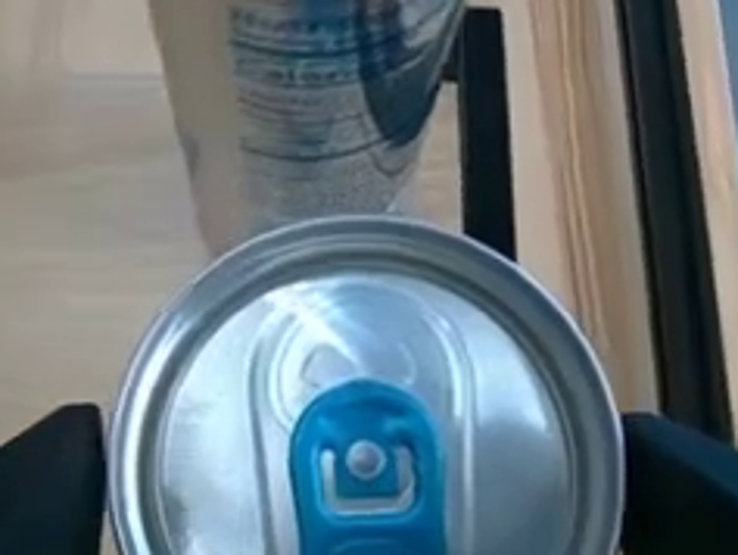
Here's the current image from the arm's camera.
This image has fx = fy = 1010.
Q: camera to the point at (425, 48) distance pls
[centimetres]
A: 15.6 cm
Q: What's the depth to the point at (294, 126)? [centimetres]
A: 16.4 cm
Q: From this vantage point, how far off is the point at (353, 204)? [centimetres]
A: 20.4 cm
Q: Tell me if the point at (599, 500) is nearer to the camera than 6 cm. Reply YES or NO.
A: NO
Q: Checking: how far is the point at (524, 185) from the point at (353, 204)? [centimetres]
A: 22.7 cm
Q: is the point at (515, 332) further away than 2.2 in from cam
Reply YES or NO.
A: YES
